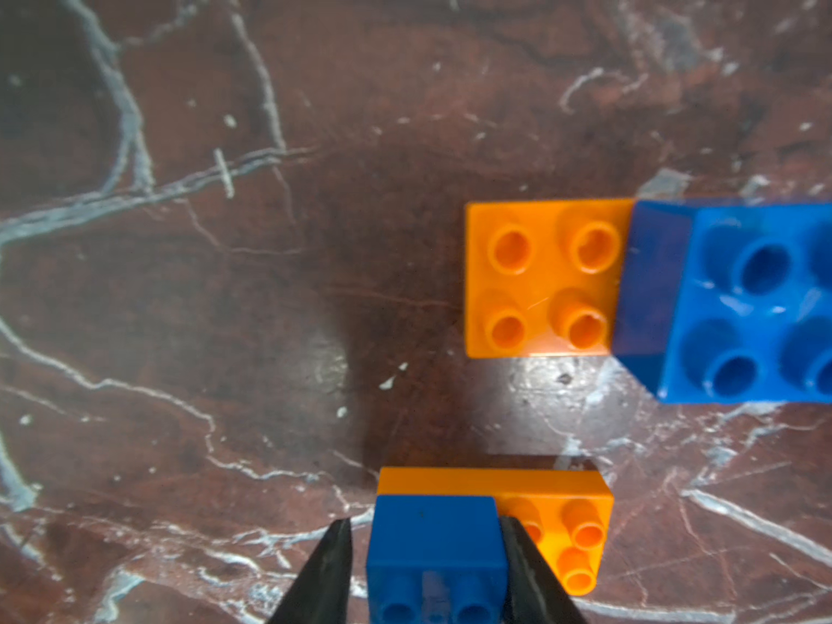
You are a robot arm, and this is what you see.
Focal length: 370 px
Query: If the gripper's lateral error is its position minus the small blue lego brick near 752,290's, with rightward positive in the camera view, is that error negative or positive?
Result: negative
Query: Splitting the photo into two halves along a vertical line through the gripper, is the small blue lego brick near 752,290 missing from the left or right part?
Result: left
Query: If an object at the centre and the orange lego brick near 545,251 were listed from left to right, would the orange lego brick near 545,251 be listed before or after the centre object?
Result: after
